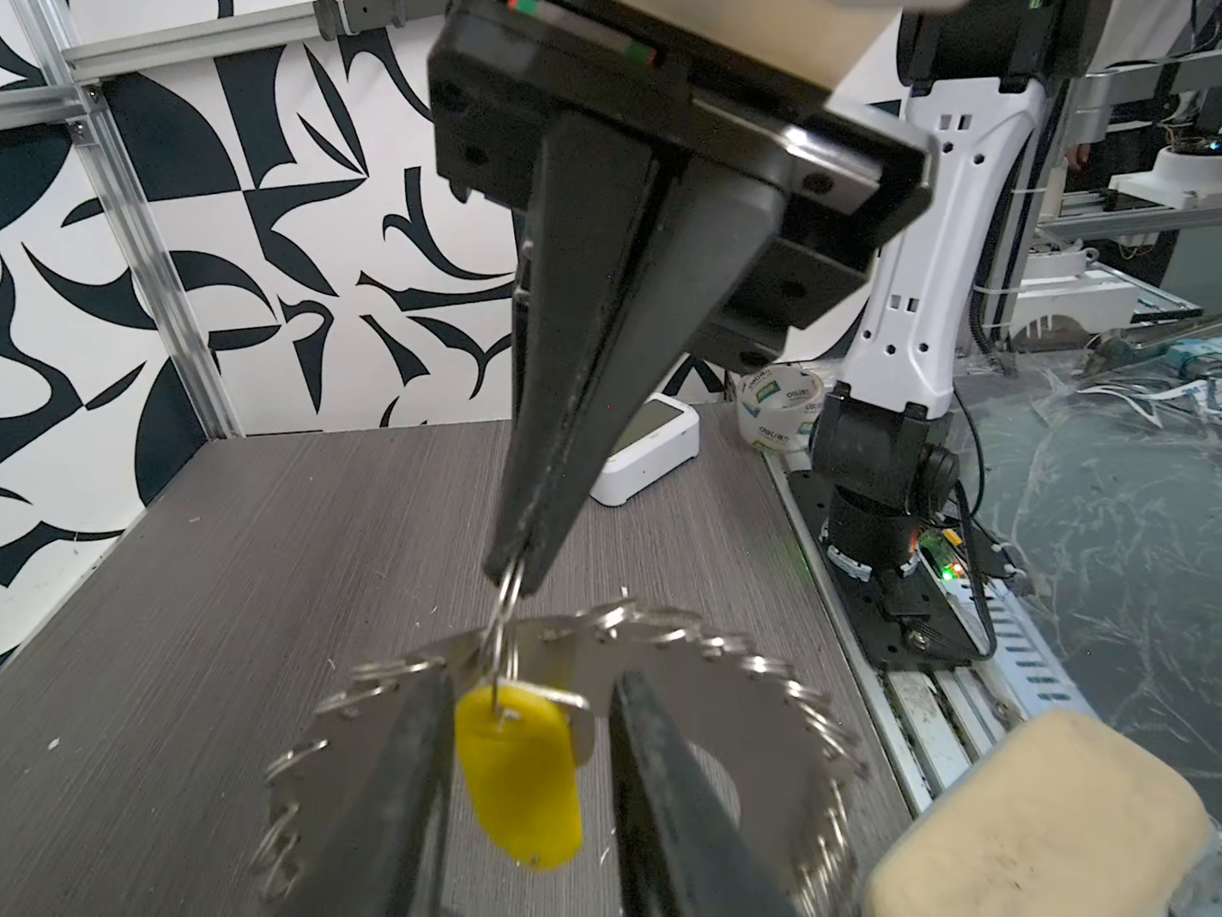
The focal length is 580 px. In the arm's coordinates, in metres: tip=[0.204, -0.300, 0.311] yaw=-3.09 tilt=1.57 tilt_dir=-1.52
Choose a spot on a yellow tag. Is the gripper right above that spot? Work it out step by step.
Yellow tag: at (522, 771)
Spot straight below the gripper: (529, 739)
Offset right in the image ≈ -0.003 m
Offset up in the image ≈ 0.000 m
Image right, in the arm's axes = (cos(yaw), sin(yaw)) = (cos(-3.09), sin(-3.09)) = (-0.999, -0.052)
Image up, in the arm's axes = (-sin(yaw), cos(yaw)) = (0.052, -0.999)
Move = offset right * image right + offset up * image up = -0.003 * (-0.999, -0.052) + 0.000 * (0.052, -0.999) = (0.003, 0.000) m
Target = tip + move = (0.204, -0.300) + (0.003, 0.000) = (0.207, -0.300) m
Length of the move = sqrt(0.003^2 + 0.000^2) = 0.003 m
Lined up (within 0.02 m)? 0.003 < 0.02, so yes
